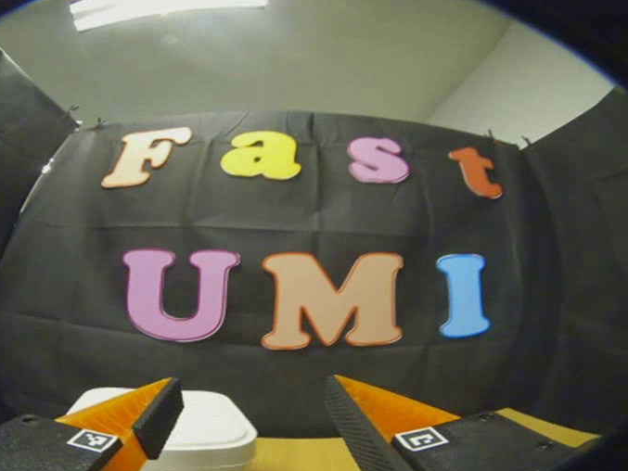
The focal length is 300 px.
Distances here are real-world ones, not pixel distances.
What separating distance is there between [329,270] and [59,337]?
74.1 cm

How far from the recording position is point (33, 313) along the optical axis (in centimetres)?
48.7

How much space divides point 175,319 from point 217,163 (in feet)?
1.669

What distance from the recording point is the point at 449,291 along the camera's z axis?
69.5cm

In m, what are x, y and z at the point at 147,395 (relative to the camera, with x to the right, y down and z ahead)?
(-0.077, 0.087, 0.103)

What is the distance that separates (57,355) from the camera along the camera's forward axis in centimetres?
47.2

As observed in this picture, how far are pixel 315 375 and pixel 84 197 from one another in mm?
869

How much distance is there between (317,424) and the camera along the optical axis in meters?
0.572

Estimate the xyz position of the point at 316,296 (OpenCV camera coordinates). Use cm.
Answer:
(0.9, 16.0, 67.0)

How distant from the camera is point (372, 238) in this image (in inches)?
29.44

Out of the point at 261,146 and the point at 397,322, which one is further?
the point at 261,146

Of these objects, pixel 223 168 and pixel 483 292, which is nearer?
pixel 483 292

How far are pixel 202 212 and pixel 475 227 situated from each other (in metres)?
0.756

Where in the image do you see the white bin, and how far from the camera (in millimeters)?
(206, 463), 171 millimeters

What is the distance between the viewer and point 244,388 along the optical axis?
0.571 metres

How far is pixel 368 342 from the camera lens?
0.647 m

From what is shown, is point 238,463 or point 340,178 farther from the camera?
point 340,178

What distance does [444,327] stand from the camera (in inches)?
26.05
